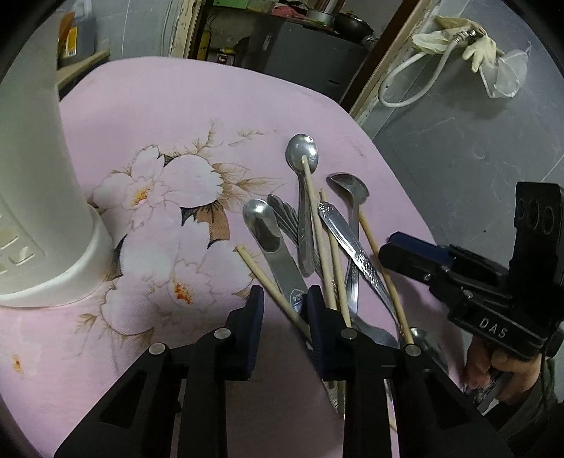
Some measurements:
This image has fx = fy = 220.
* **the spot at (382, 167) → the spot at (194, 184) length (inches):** 8.8
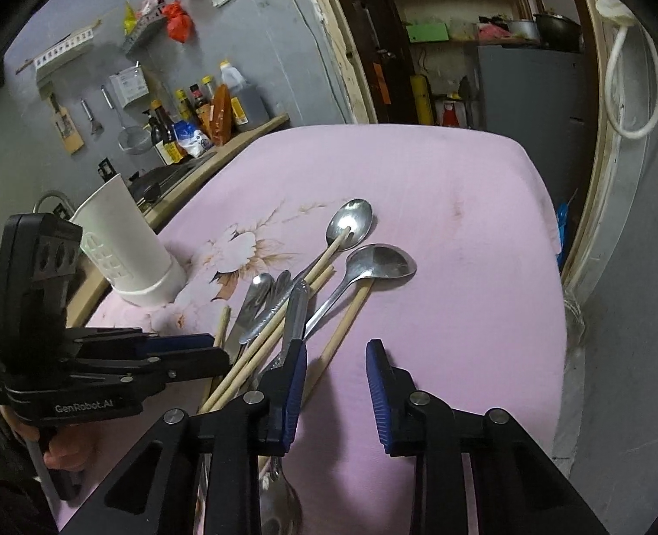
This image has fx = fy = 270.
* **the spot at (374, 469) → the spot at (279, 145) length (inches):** 17.9
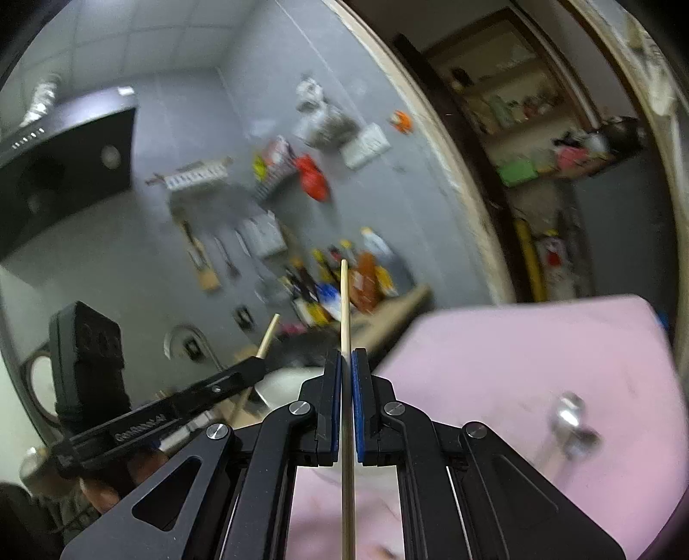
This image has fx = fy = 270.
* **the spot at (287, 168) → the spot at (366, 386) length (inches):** 39.3
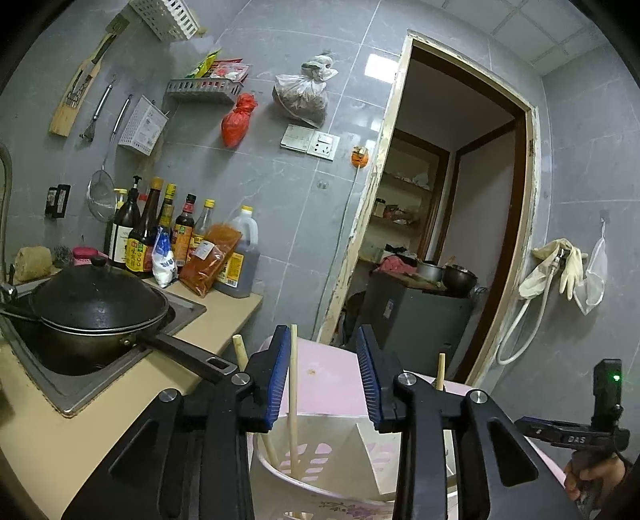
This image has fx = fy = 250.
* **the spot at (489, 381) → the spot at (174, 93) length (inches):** 66.5
